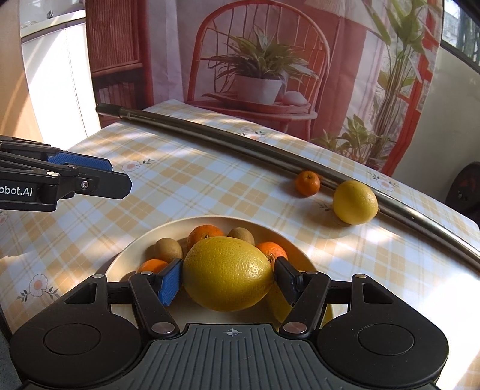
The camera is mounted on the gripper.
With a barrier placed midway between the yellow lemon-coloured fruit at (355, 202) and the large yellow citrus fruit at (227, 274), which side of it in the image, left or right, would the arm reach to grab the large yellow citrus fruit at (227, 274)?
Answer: left
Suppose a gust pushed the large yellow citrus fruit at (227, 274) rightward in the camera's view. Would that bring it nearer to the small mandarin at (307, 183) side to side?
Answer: yes
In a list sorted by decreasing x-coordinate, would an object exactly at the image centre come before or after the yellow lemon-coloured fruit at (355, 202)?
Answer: after
